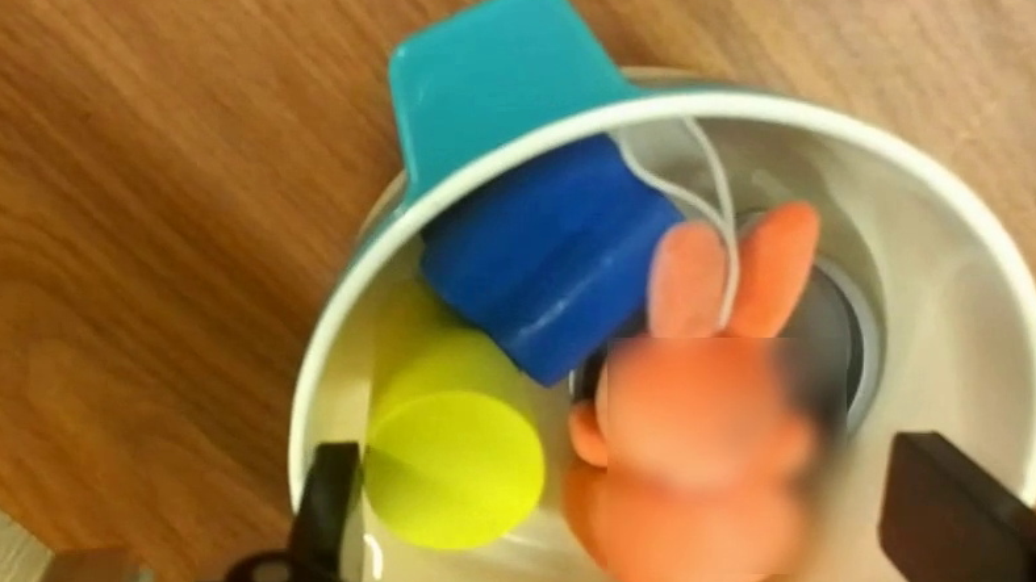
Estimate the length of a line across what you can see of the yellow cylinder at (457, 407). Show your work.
Actual span ≈ 3.9 cm
Opposite edges: (452, 549), (461, 324)
Span in the image = sqrt((461 - 452)^2 + (549 - 324)^2) = 225 px
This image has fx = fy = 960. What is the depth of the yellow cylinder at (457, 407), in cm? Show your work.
Depth = focal length * actual span / span in the image = 960 * 3.9 / 225 = 16.6 cm
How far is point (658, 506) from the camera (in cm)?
18.7
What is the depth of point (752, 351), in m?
0.180
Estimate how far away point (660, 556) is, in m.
0.188
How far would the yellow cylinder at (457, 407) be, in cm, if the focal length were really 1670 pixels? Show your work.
Depth = focal length * actual span / span in the image = 1670 * 3.9 / 225 = 28.9 cm
